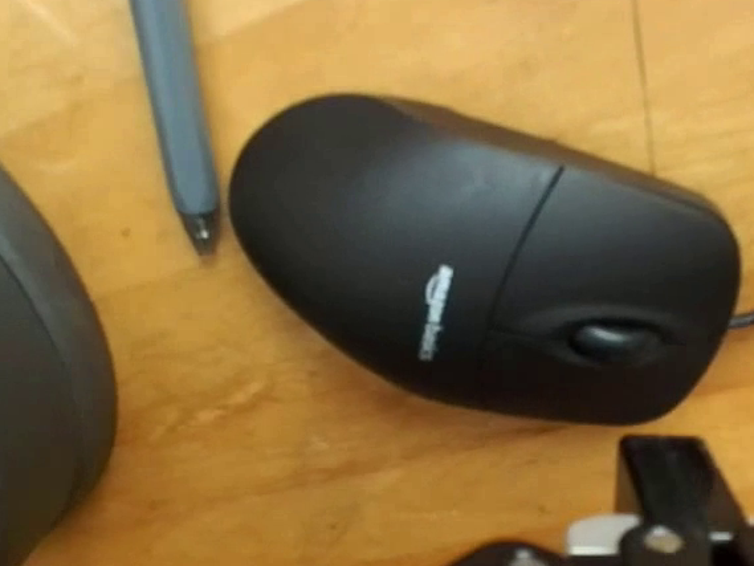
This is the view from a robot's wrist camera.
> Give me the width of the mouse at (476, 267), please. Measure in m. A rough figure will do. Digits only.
0.06
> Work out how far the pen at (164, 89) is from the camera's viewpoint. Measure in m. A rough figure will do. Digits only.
0.19
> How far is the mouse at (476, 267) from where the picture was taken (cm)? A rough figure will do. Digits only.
18
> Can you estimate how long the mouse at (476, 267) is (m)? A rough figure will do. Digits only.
0.10
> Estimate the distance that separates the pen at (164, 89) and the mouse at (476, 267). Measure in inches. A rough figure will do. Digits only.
3
